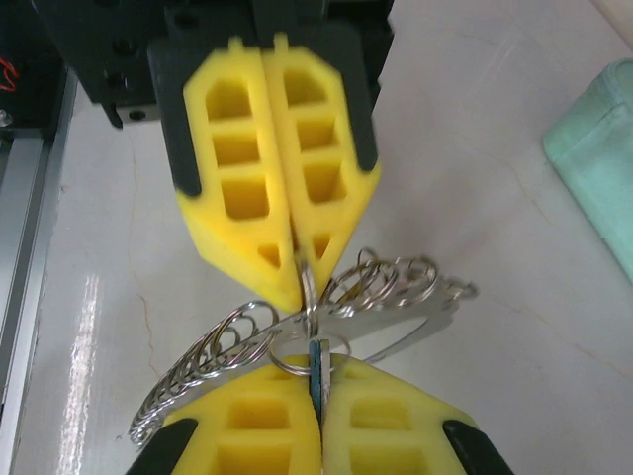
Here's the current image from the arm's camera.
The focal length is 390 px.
> What's the depth to pixel [578, 352]?
30.2cm
> what depth is pixel [372, 178] at
10.0cm
> Estimate the camera's range to pixel [87, 165].
31.3cm
> Depth to pixel [65, 385], please.
23.5cm
